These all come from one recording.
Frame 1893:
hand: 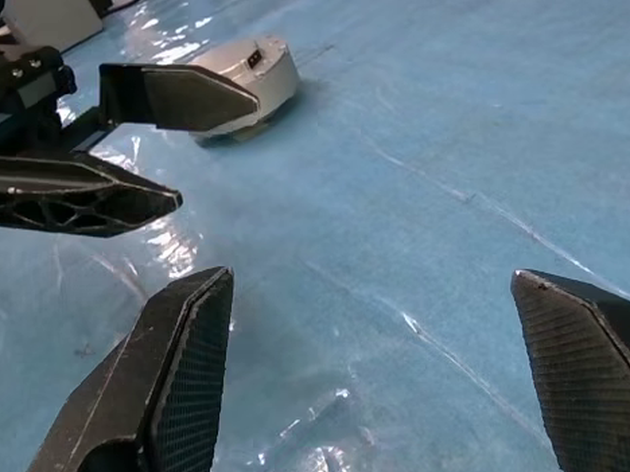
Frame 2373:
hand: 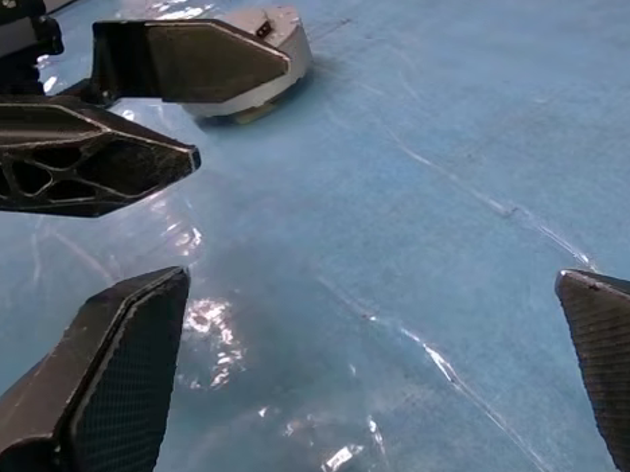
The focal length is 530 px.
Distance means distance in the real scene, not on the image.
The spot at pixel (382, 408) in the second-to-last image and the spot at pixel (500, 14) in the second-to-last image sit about 308 millimetres from each other.
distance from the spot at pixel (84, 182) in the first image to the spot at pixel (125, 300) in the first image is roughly 121 millimetres
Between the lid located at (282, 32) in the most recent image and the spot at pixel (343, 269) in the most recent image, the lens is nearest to the spot at pixel (343, 269) in the most recent image.
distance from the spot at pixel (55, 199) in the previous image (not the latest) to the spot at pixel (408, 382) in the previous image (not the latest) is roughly 126 millimetres
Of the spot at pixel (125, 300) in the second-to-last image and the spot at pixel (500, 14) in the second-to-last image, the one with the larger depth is the spot at pixel (500, 14) in the second-to-last image.
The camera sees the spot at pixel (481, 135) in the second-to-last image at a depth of 265 millimetres.
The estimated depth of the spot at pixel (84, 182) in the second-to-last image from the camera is 164 millimetres.
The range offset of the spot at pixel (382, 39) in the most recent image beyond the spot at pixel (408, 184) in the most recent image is 120 millimetres.
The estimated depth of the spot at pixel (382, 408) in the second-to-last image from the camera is 171 millimetres.
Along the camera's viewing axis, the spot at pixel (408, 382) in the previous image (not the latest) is 174 millimetres out.
